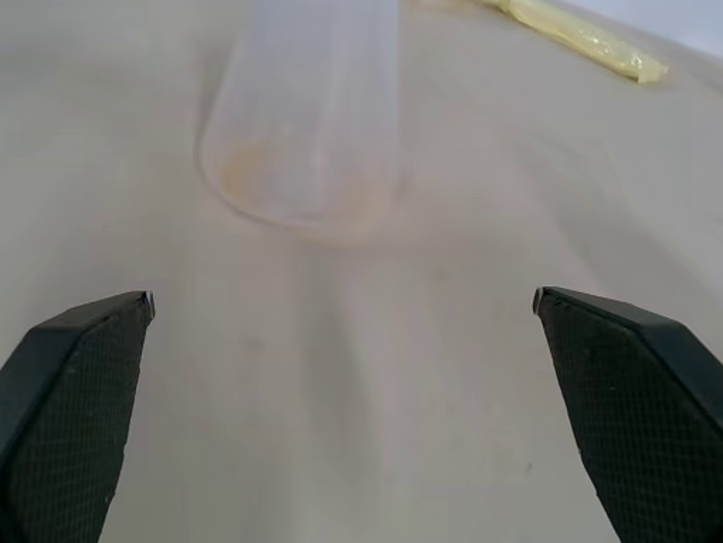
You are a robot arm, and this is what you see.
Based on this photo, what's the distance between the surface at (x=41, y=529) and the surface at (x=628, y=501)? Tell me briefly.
It comes to 74 millimeters.

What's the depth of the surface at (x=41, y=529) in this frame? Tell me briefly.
Somewhere near 60 millimeters.

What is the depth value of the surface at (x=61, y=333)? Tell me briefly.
About 70 millimeters from the camera.

